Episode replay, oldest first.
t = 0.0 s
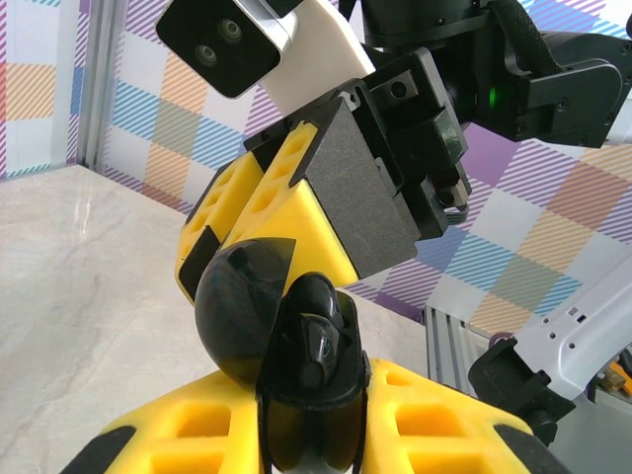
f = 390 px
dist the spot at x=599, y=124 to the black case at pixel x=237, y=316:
24.4cm
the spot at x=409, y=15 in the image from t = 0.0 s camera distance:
18.4cm
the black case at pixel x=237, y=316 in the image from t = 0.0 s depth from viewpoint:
6.8cm
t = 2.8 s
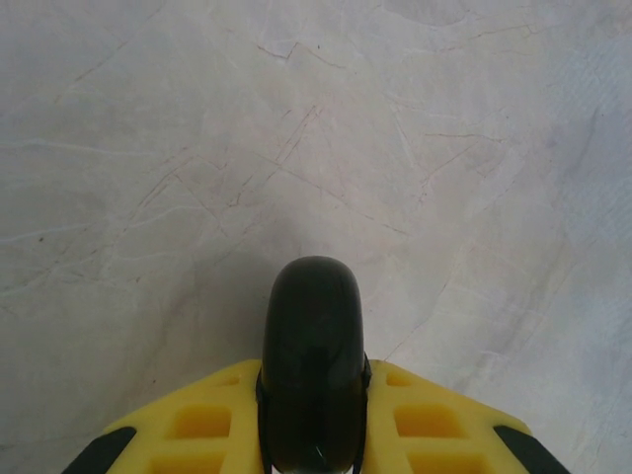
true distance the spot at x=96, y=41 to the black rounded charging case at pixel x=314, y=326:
7.8cm
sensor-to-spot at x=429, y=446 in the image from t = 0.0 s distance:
5.5cm
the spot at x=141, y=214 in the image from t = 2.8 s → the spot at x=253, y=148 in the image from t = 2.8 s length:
3.5cm
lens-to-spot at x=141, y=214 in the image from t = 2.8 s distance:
9.1cm
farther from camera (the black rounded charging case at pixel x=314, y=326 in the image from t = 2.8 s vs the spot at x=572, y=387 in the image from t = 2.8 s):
the spot at x=572, y=387 in the image from t = 2.8 s
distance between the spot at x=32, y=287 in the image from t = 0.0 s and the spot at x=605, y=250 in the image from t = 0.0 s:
83.3cm
